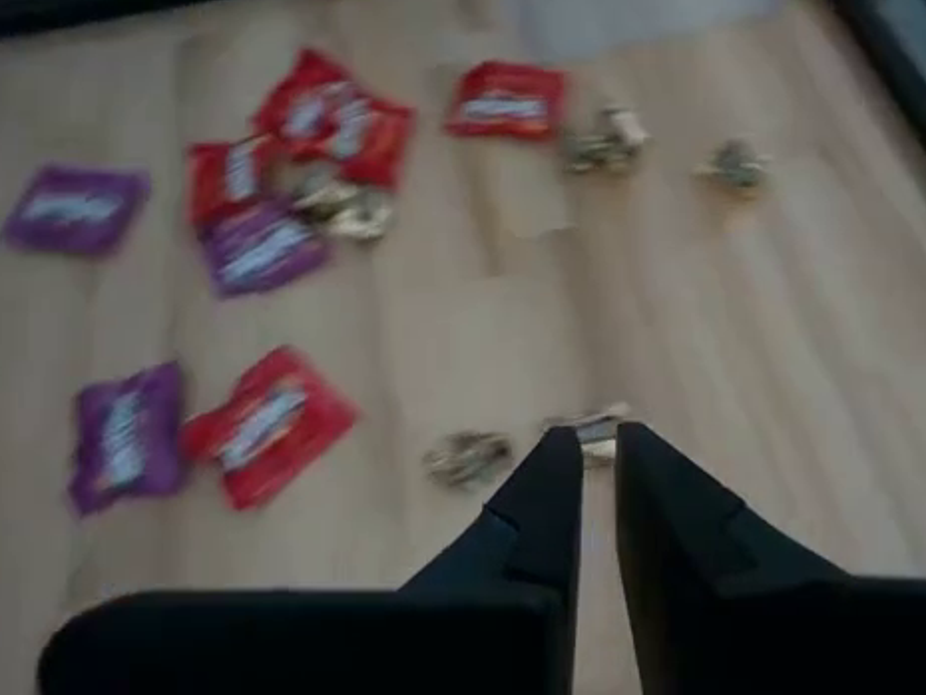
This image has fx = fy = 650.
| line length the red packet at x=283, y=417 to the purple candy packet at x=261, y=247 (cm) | 12.1 |
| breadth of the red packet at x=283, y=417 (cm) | 7.3 |
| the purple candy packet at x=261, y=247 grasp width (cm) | 7.2 |
